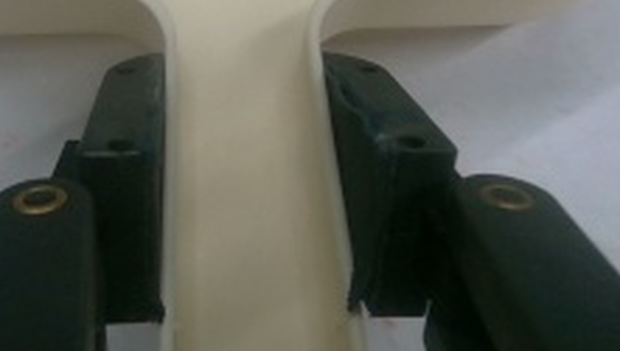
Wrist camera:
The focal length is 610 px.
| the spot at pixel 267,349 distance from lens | 9.3 cm |
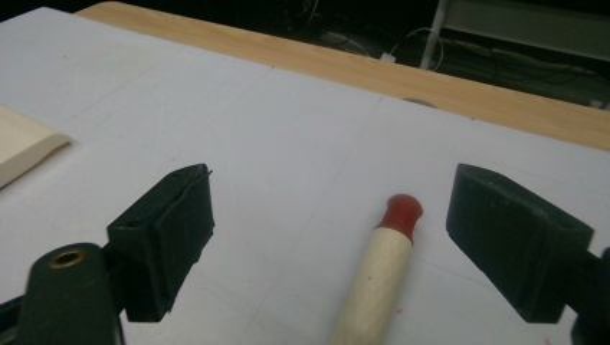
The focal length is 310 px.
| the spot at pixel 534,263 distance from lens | 6.8 cm |
